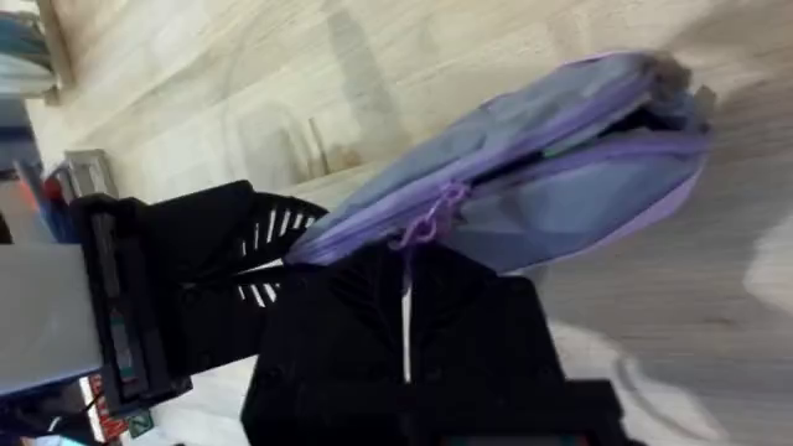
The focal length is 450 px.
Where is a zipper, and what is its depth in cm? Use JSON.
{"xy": [623, 93], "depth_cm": 15.8}
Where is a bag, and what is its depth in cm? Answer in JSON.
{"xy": [568, 162], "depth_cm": 16.3}
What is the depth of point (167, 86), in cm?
45.5
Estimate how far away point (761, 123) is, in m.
0.194
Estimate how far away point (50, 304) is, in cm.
18.4
